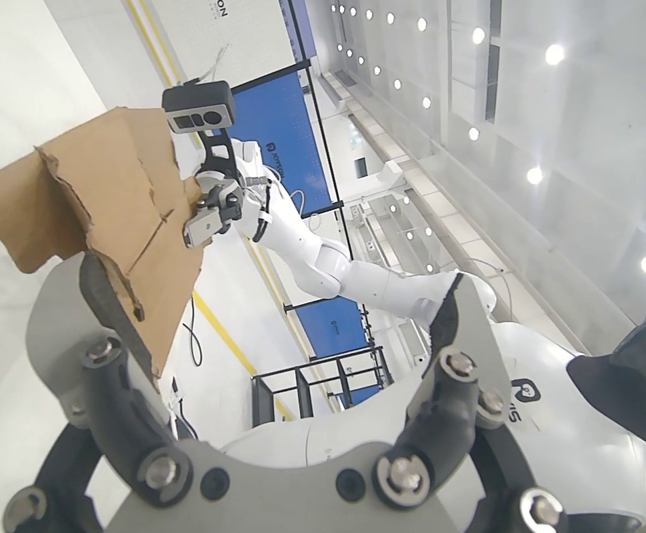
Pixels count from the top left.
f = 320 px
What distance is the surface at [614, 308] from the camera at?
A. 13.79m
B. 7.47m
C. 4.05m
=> C.
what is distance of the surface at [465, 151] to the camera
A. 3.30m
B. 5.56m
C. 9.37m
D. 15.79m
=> B.
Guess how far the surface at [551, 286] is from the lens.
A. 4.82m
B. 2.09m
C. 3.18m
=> A.
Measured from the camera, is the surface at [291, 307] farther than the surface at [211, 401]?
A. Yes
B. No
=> A.
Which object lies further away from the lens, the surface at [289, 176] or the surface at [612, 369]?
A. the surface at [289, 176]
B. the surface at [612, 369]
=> A.
